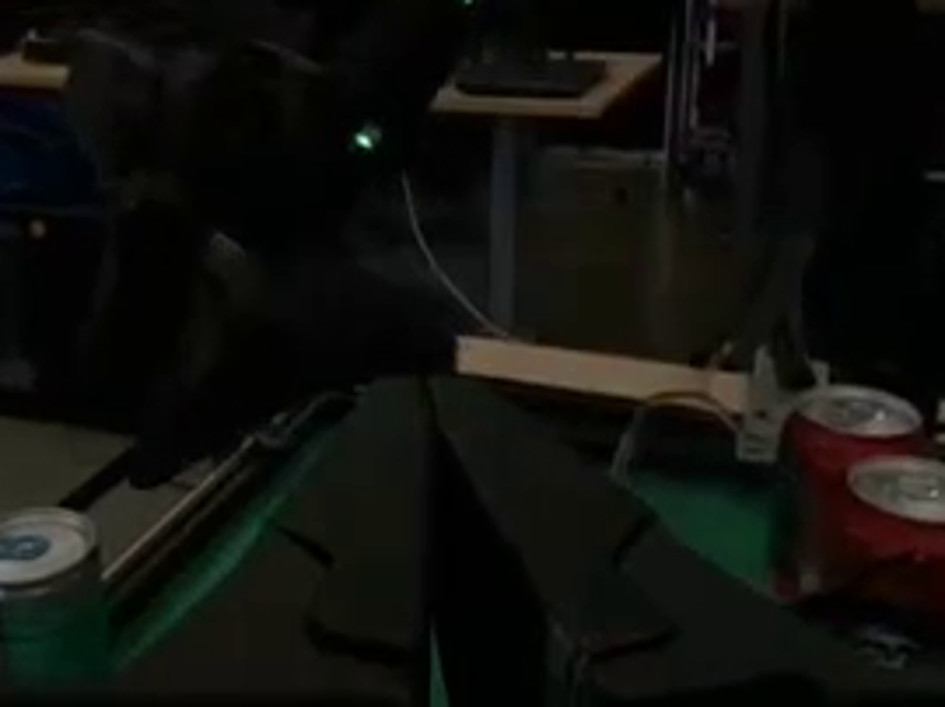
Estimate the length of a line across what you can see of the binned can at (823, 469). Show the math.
Real span: about 9.1 cm
Endpoints: (774, 535), (883, 393)
Apparent span = sqrt((883 - 774)^2 + (535 - 393)^2) = 179 px
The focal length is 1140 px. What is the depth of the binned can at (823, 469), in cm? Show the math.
Distance = focal length * real span / apparent span = 1140 * 9.1 / 179 = 58.0 cm
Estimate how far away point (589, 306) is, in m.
3.076
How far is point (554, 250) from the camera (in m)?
3.533
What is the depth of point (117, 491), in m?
2.423
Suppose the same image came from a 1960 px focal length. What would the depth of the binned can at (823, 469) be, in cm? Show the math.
Distance = focal length * real span / apparent span = 1960 * 9.1 / 179 = 99.6 cm
